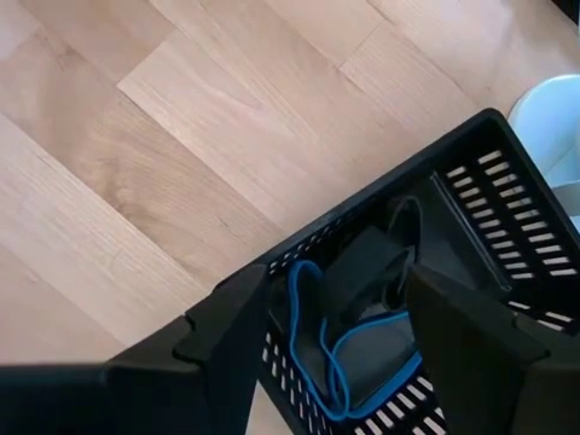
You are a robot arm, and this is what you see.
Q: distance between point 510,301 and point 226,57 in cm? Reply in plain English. About 21.1 centimetres, straight-line.
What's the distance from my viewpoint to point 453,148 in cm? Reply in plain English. About 18.9 centimetres from the camera.
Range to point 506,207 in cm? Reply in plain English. I'd estimate 19.9 centimetres.
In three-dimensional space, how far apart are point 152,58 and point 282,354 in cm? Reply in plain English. Looks like 16.9 centimetres.
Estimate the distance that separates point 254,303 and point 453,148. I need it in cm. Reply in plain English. The distance is about 14.6 centimetres.
